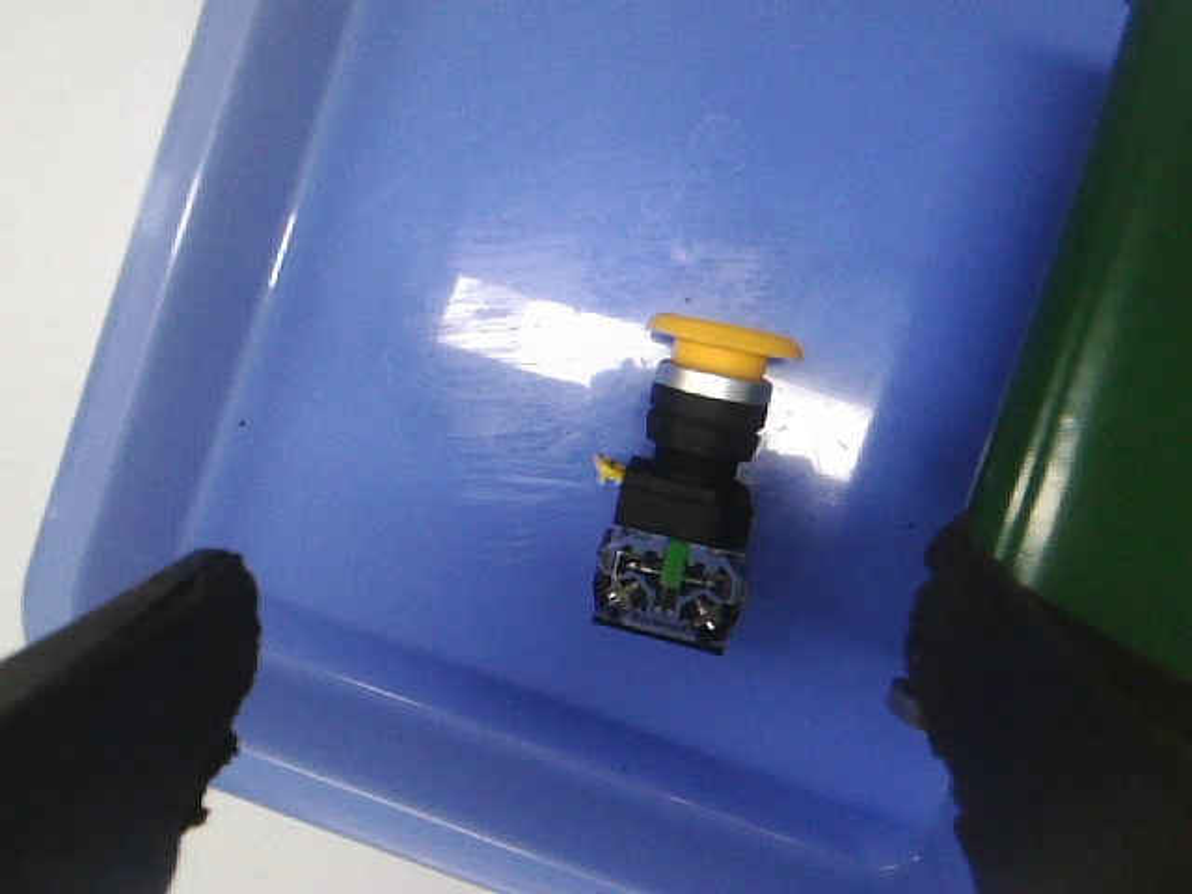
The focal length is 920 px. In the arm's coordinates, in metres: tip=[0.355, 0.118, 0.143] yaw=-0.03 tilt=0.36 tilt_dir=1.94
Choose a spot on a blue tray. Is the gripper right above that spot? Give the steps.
Blue tray: at (423, 215)
Where the gripper would land: (642, 548)
Gap right in the image ≈ -0.059 m
Gap up in the image ≈ 0.077 m
Image right, in the arm's axes = (cos(yaw), sin(yaw)) = (cos(-0.03), sin(-0.03)) = (1.000, -0.030)
Image up, in the arm's axes = (-sin(yaw), cos(yaw)) = (0.030, 1.000)
Move = gap right × image right + gap up × image up = -0.059 × (1.000, -0.030) + 0.077 × (0.030, 1.000) = (-0.057, 0.079) m
Target = tip + move = (0.355, 0.118) + (-0.057, 0.079) = (0.298, 0.197) m
Length of the move = √((-0.057)² + 0.079²) = 0.097 m
Lined up (within 0.02 m)? 0.097 ≥ 0.02, so no
